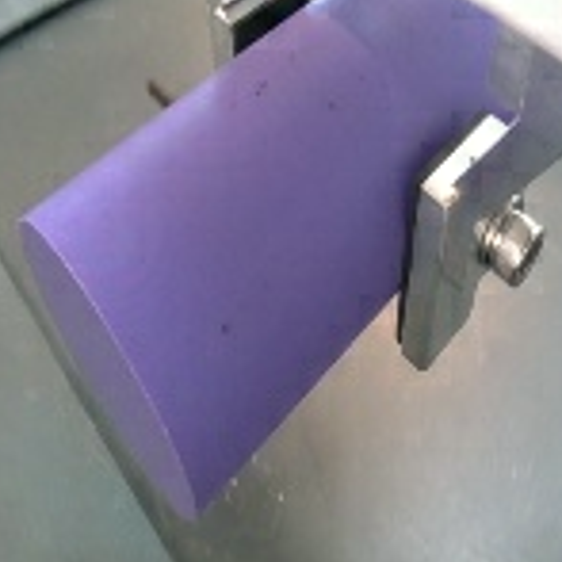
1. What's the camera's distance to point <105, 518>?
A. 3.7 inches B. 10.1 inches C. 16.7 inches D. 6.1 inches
B.
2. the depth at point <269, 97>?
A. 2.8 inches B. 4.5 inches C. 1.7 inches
B.
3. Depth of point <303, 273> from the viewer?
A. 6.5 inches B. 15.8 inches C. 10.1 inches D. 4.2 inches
D.
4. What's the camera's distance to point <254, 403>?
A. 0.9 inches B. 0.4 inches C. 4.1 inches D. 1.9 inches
C.
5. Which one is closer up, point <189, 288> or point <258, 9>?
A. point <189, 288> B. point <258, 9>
A.
